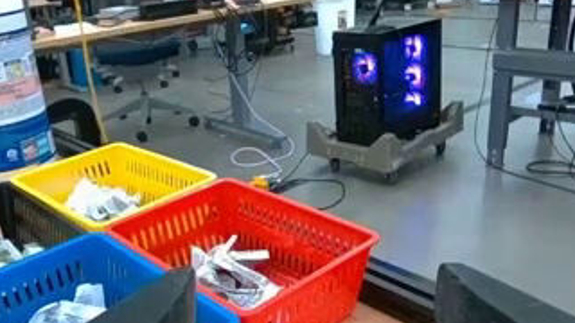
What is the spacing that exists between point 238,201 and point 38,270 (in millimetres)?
156

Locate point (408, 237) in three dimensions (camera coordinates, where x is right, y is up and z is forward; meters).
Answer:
(0.474, -0.303, 2.306)

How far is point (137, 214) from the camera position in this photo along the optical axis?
411 mm

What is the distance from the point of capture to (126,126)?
4.021 metres

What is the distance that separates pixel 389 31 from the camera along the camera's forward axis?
8.969 ft

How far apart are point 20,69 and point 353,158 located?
2333mm

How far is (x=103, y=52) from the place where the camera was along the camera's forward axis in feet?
10.901

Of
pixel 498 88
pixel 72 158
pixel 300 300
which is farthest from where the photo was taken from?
pixel 498 88

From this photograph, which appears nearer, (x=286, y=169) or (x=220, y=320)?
(x=220, y=320)

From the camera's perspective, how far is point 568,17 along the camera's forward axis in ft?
8.524

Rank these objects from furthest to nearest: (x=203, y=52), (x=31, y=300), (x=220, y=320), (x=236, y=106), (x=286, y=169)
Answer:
1. (x=203, y=52)
2. (x=236, y=106)
3. (x=286, y=169)
4. (x=31, y=300)
5. (x=220, y=320)

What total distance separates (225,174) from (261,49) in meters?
2.185

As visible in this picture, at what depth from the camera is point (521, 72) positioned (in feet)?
8.220

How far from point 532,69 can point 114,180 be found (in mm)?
2277

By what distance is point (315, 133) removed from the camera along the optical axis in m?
3.060

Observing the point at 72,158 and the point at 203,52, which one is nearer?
the point at 72,158

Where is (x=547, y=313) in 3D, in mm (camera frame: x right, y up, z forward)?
(36, -21, 82)

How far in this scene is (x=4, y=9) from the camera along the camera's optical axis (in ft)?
1.971

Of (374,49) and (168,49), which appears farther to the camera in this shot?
(168,49)

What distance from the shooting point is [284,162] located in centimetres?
318.0

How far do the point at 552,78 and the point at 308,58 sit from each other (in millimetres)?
3072

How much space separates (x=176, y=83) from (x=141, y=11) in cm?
205.1

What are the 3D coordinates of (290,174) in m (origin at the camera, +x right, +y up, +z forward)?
(0.008, -0.073, 3.011)
